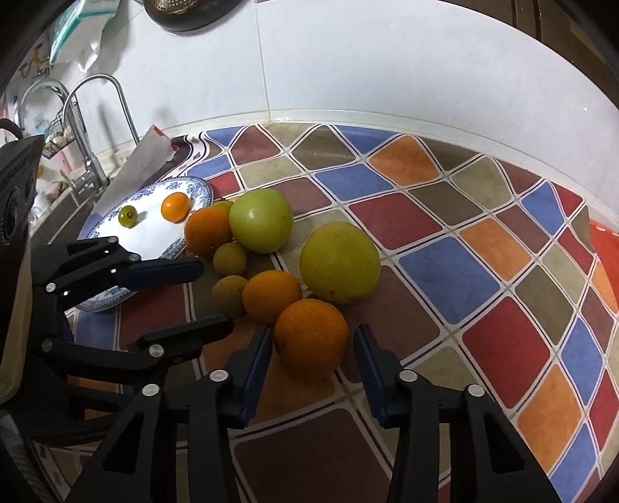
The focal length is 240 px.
camera range to the point at column 258, row 326:
15.0cm.
the point at column 215, row 133 camera range:
32.3cm.
camera depth of the point at column 408, row 118:
25.7cm.
more distant: the point at column 298, row 363 or the point at column 501, row 329:
The point at column 501, row 329.
nearer of the point at column 231, row 184 and the point at column 269, row 297:
The point at column 269, row 297.
d(the point at column 215, row 133, the point at column 298, row 363):
37.3cm.
